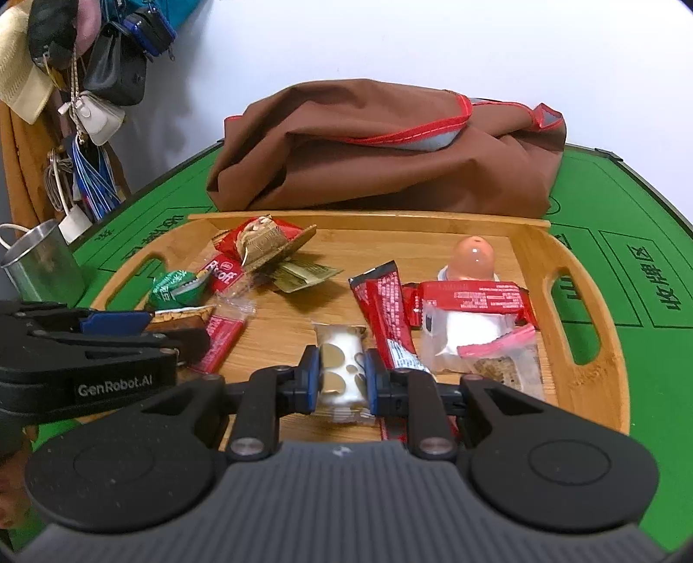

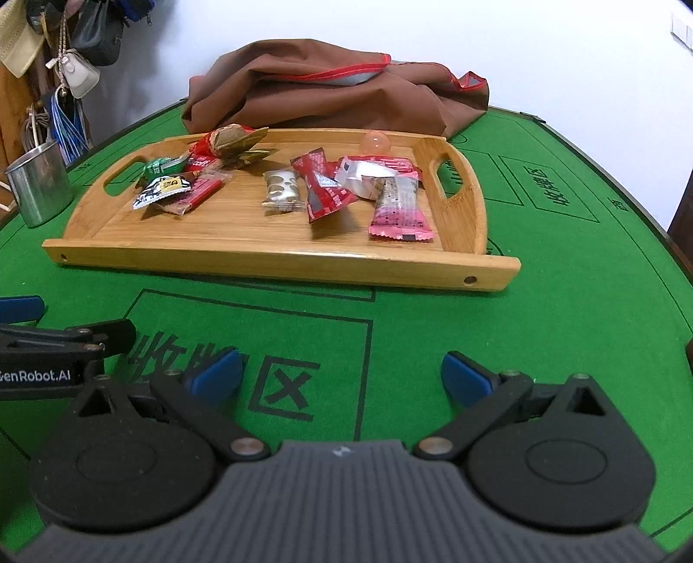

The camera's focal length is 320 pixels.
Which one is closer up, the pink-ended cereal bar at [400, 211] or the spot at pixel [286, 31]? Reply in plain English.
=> Looks like the pink-ended cereal bar at [400, 211].
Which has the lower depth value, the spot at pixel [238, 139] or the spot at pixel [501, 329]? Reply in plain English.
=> The spot at pixel [501, 329] is closer to the camera.
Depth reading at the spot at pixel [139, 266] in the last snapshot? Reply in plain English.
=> Roughly 7.9 inches from the viewpoint.
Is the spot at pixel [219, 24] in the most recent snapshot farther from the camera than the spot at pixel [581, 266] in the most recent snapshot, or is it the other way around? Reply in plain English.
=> The spot at pixel [219, 24] in the most recent snapshot is farther.
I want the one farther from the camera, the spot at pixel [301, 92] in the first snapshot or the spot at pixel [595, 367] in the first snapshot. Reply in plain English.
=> The spot at pixel [301, 92] in the first snapshot sits farther back.
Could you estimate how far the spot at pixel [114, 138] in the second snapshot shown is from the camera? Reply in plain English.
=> Somewhere near 20.1 inches.
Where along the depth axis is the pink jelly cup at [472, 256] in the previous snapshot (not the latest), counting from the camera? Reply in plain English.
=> I'd say 8.1 inches.
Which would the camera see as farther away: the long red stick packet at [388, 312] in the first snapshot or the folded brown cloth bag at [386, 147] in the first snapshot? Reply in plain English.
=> The folded brown cloth bag is the farther one.
